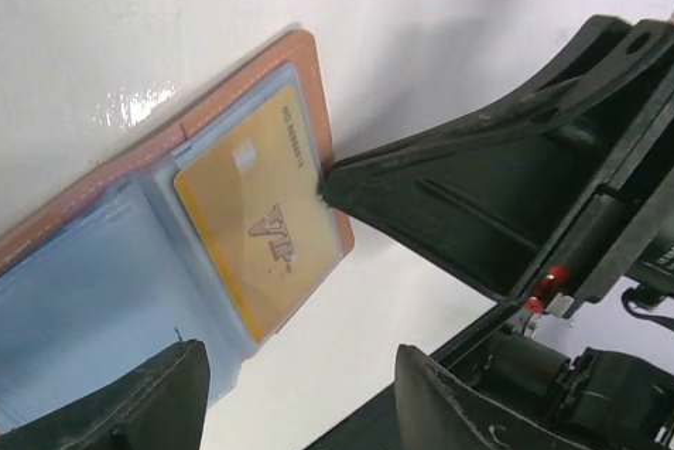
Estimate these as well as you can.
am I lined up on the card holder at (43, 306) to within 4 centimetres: no
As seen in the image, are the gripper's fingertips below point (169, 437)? no
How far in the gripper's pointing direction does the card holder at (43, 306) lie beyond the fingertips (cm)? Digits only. 0.8
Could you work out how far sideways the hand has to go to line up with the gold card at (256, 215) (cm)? 1.7 left
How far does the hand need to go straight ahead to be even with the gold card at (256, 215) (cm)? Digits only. 6.3
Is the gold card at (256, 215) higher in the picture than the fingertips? yes
